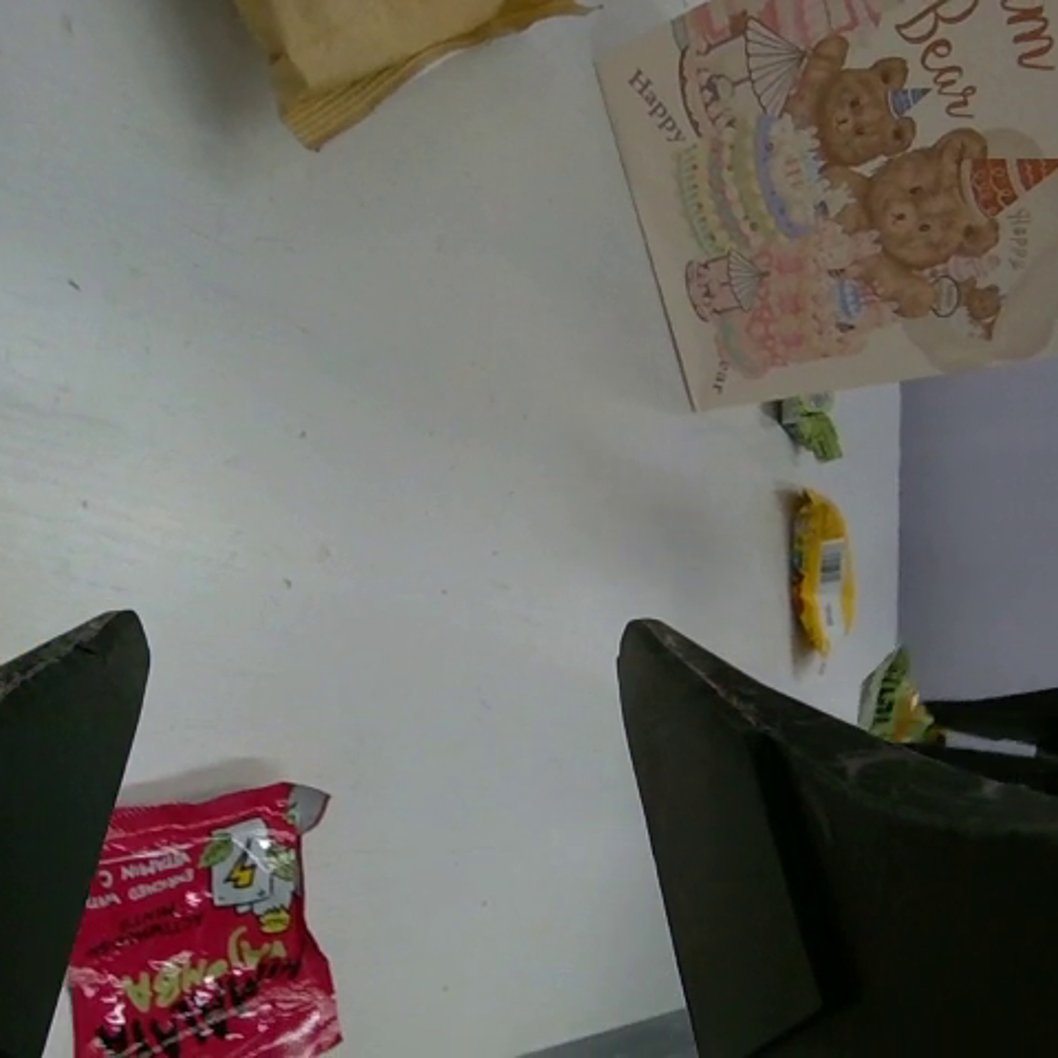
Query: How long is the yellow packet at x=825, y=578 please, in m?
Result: End to end, the yellow packet at x=825, y=578 spans about 0.112m.
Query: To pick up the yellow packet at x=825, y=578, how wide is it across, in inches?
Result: The real width of the yellow packet at x=825, y=578 is roughly 1.7in.
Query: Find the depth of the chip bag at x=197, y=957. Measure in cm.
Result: From where the picture was taken, the chip bag at x=197, y=957 is about 27.6cm away.
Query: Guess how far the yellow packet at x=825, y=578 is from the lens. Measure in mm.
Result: The yellow packet at x=825, y=578 is at a depth of 604mm.
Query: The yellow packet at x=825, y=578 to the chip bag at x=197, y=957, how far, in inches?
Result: Measured point to point, the yellow packet at x=825, y=578 and the chip bag at x=197, y=957 are 19.6in apart.
